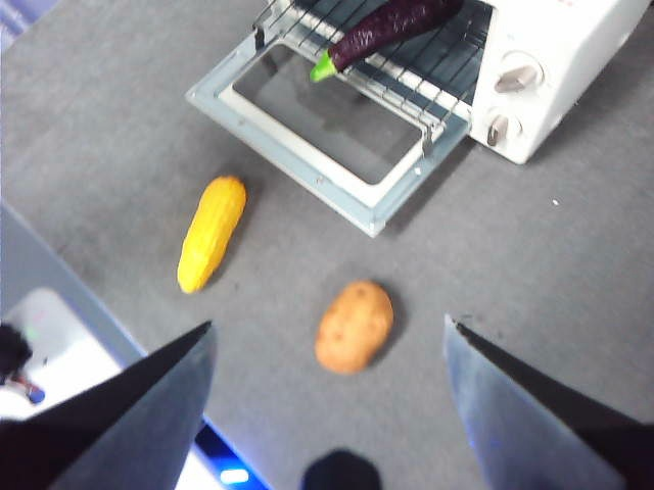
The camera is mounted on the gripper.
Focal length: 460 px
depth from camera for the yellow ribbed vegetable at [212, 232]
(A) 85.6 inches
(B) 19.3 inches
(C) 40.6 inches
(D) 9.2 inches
(B) 19.3 inches
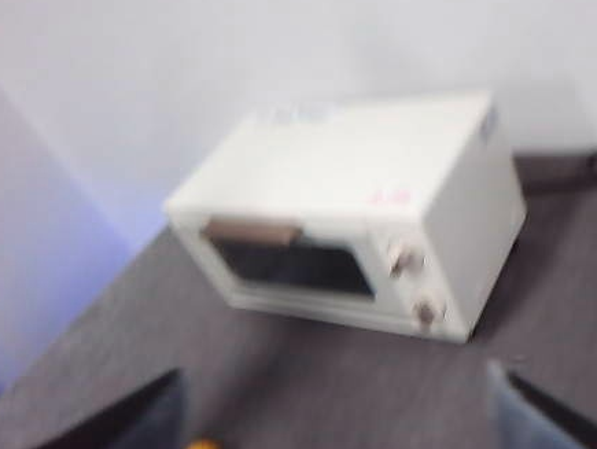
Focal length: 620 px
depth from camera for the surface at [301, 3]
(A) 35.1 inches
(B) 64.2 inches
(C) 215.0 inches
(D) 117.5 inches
(A) 35.1 inches
